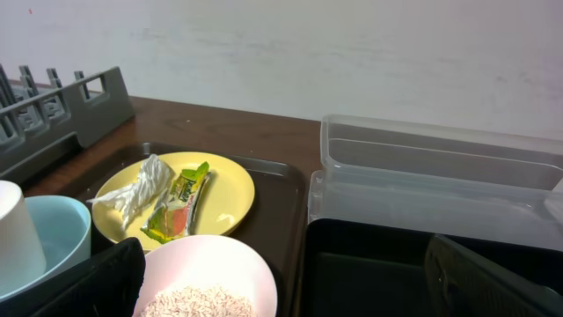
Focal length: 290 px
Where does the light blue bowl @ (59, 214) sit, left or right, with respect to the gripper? It's left for the light blue bowl @ (59, 214).
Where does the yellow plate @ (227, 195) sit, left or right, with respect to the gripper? It's left for the yellow plate @ (227, 195).
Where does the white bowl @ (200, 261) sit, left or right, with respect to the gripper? It's left for the white bowl @ (200, 261).
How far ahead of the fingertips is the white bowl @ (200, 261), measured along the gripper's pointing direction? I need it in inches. Around 4.8 inches forward.
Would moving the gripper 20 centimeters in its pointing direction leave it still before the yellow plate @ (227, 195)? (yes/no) Yes
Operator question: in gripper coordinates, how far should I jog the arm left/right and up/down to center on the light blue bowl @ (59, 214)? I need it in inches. It's 8.8 inches left and 4.0 inches down in the gripper's frame.
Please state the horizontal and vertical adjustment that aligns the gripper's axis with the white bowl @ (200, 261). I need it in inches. The in-plane displacement from the gripper axis to the white bowl @ (200, 261) amounts to 2.8 inches left and 4.7 inches down.
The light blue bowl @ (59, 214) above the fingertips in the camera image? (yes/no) Yes.
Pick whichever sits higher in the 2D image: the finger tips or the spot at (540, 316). In the 2D image, the finger tips appear higher than the spot at (540, 316).
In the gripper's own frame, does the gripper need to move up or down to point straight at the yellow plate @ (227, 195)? In the gripper's frame, the vertical direction toward the yellow plate @ (227, 195) is down.
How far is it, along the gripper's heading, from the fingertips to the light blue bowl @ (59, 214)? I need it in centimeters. About 16.3 centimeters.
